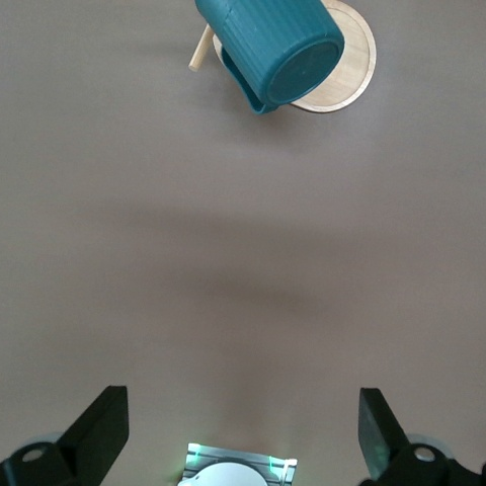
how far is the hand from the cup at the finger tips
Reply in plain English.
Answer:
The straight-line distance between the gripper tips and the cup is 22.2cm.
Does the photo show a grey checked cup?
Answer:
No
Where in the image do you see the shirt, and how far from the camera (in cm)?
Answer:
I can't spot any shirt.
